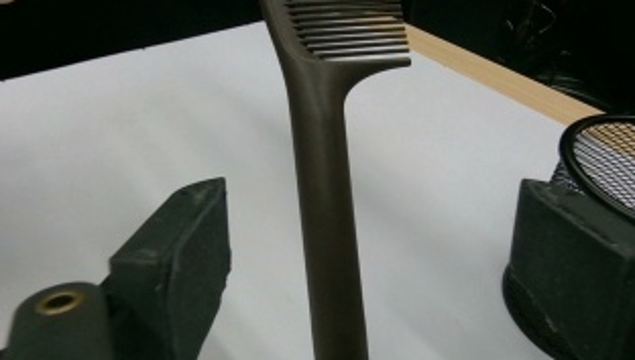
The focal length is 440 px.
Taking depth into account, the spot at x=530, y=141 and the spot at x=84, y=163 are 34.7 cm apart.
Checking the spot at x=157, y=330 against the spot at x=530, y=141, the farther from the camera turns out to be the spot at x=530, y=141.
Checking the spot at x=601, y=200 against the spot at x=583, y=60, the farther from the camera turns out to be the spot at x=583, y=60.
